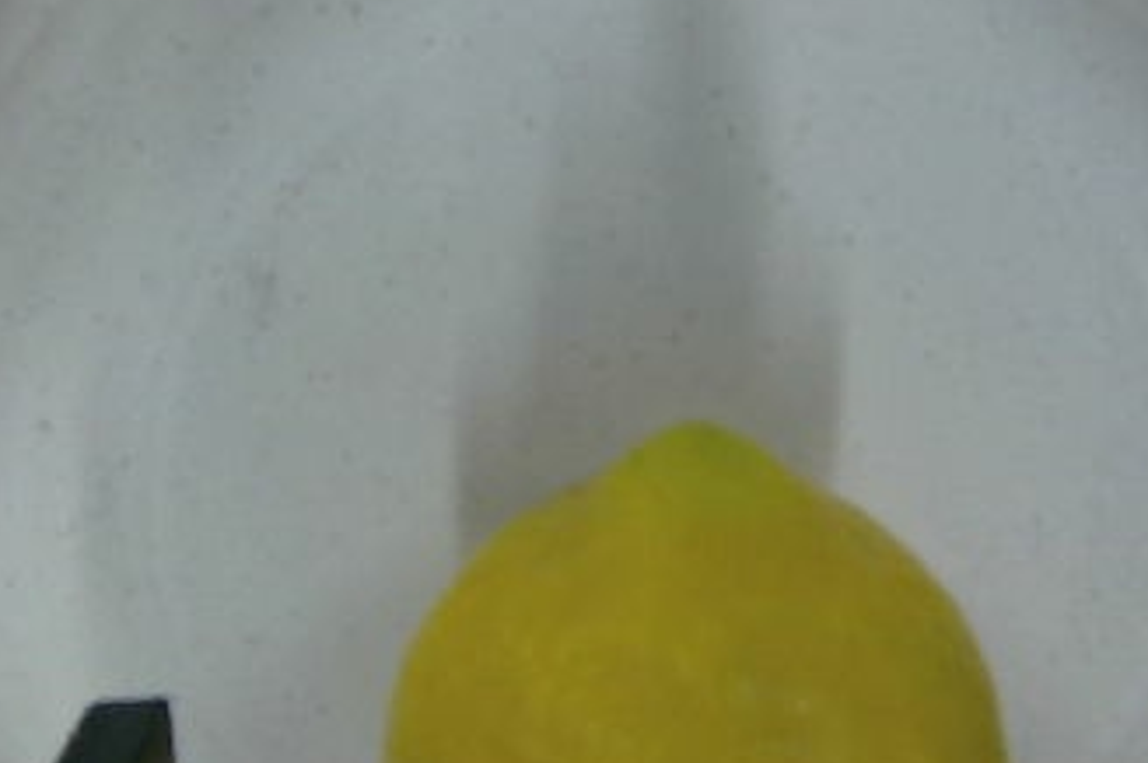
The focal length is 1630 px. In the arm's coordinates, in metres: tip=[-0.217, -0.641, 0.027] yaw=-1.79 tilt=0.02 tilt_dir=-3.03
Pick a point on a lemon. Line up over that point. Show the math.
Lemon: pixel (698, 743)
Where the gripper would land: (659, 726)
Error right in the image: about 0.001 m
Error up in the image: about 0.015 m
Image right, in the arm's axes = (cos(yaw), sin(yaw)) = (cos(-1.79), sin(-1.79)) = (-0.217, -0.976)
Image up, in the arm's axes = (-sin(yaw), cos(yaw)) = (0.976, -0.217)
Move = error right * image right + error up * image up = 0.001 * (-0.217, -0.976) + 0.015 * (0.976, -0.217) = (0.014, -0.004) m
Goal = tip + move = (-0.217, -0.641) + (0.014, -0.004) = (-0.203, -0.645) m
Length of the move = sqrt(0.014^2 + (-0.004)^2) = 0.015 m
Lined up before moving (within 0.02 m)? 0.015 < 0.02, so yes
